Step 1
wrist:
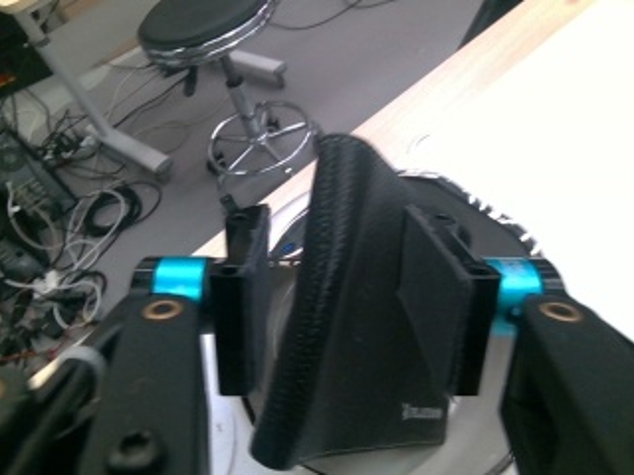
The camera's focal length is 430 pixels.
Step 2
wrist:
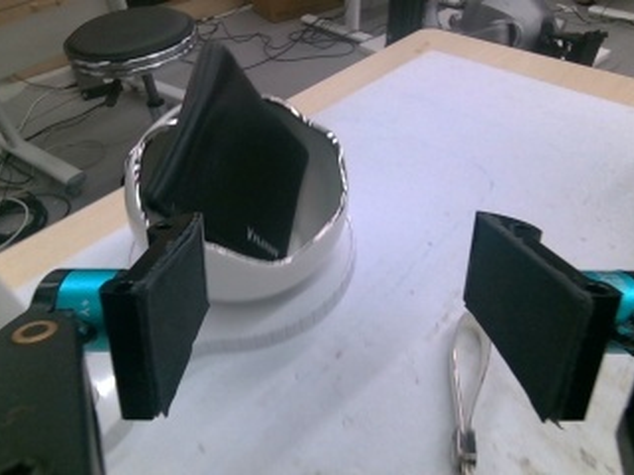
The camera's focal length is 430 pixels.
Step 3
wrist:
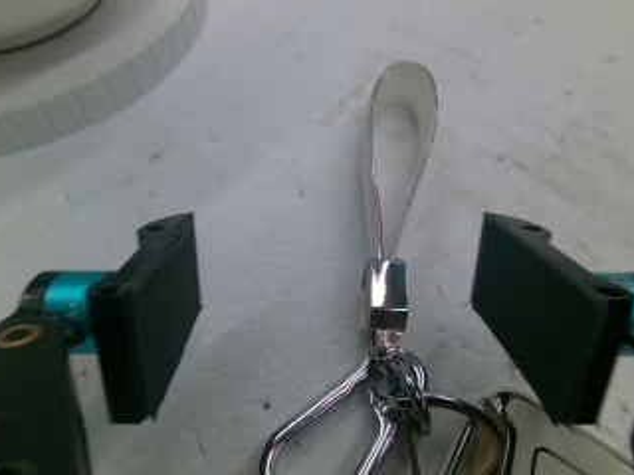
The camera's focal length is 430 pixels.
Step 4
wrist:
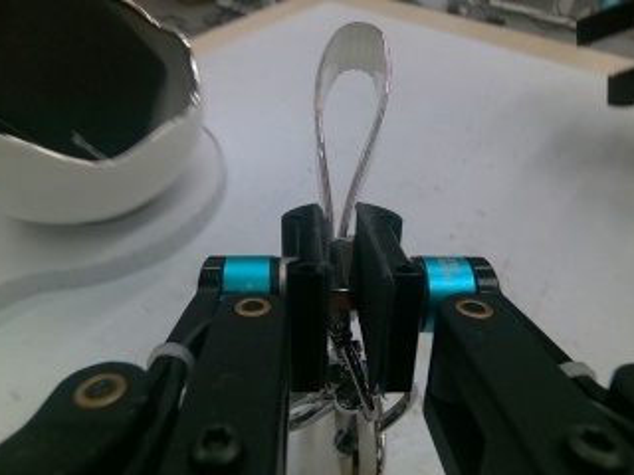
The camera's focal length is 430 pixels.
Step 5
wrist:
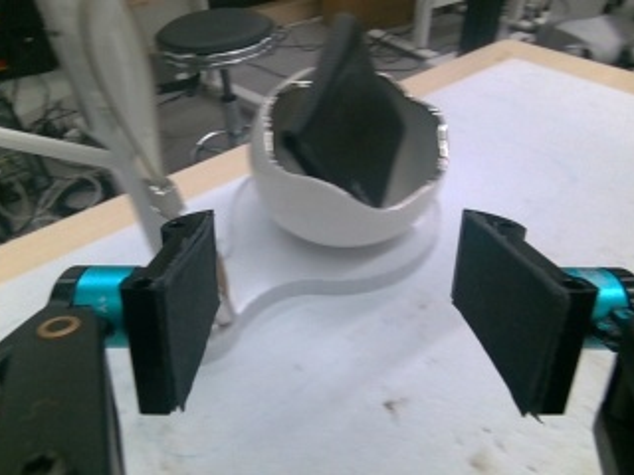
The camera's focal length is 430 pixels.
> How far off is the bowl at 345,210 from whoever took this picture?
25.8 centimeters
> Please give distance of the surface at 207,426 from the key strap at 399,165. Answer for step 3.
9.6 centimeters
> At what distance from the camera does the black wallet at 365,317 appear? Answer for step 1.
13.8 centimeters
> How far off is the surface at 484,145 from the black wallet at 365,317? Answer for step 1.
24.2 centimeters
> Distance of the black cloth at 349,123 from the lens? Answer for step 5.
27.0 centimeters
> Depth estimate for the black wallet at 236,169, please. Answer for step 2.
23.9 centimeters
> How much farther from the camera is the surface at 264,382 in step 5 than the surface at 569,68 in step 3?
8.1 centimeters
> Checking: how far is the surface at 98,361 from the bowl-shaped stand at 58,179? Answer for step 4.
8.5 centimeters
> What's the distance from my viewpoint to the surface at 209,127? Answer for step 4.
33.4 centimeters
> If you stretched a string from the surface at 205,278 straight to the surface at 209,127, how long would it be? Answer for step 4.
27.0 centimeters
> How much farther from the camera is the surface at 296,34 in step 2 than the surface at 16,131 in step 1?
100.2 centimeters
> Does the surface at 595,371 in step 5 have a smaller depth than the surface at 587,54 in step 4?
yes
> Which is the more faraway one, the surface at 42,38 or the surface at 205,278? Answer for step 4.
the surface at 42,38
